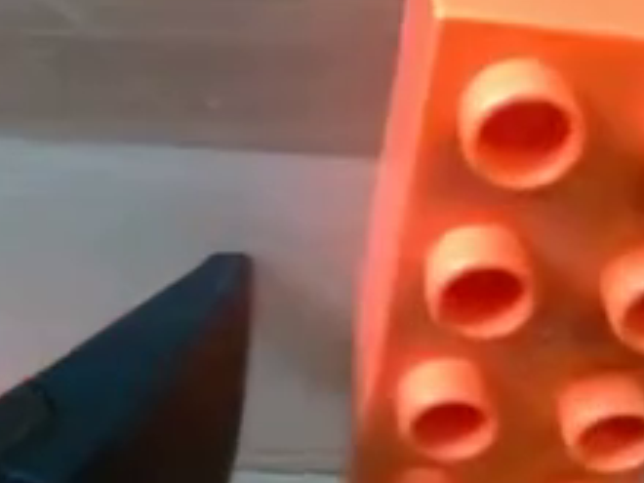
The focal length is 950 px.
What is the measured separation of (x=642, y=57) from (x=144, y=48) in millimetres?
45

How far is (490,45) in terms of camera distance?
6.7cm

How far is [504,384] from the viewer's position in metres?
0.086

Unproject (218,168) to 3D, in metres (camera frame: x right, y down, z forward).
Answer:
(-0.010, -0.008, 0.096)

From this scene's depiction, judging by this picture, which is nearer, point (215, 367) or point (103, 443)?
point (103, 443)

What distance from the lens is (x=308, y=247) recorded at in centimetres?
10.3

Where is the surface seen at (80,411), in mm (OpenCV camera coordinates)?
(-17, 12, 72)

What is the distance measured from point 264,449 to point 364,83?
0.054 meters

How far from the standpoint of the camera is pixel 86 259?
4.12 inches

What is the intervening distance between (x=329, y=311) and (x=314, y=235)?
0.036 feet

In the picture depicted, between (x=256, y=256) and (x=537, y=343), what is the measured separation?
0.034 meters

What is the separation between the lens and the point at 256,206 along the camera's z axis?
9.9cm

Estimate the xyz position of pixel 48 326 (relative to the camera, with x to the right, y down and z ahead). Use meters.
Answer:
(-0.031, 0.009, 0.111)

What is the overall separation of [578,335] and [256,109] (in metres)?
0.036

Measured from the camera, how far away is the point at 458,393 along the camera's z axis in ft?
0.272

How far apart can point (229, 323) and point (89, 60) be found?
2.9 cm

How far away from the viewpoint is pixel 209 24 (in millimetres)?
86

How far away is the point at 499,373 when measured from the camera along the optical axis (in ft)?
0.280

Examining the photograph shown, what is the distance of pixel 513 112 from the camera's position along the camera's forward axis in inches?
2.73
